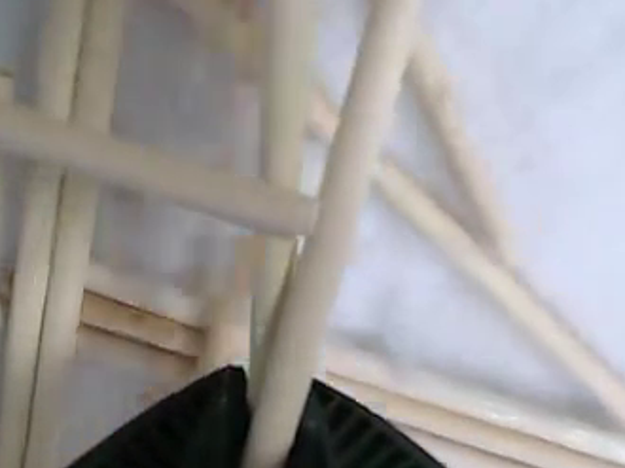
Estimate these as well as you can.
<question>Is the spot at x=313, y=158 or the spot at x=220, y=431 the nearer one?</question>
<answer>The spot at x=220, y=431</answer>
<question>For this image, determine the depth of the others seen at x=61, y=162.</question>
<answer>~5.7 in</answer>
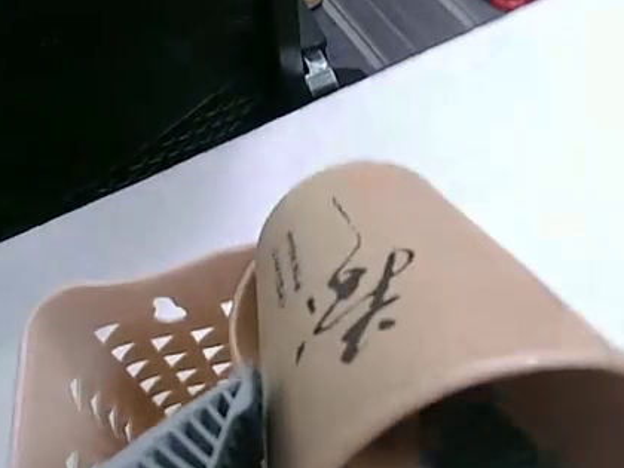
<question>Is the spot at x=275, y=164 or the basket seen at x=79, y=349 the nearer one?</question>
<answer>The basket seen at x=79, y=349</answer>
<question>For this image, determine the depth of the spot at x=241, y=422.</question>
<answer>~4.5 in</answer>
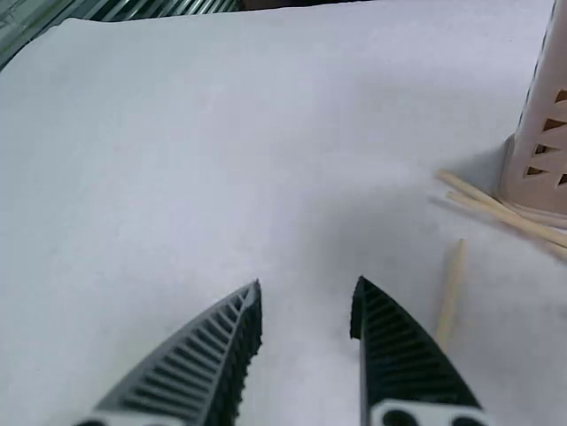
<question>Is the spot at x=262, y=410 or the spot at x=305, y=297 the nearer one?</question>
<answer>The spot at x=262, y=410</answer>
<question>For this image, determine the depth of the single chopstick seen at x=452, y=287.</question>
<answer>~8.1 in</answer>
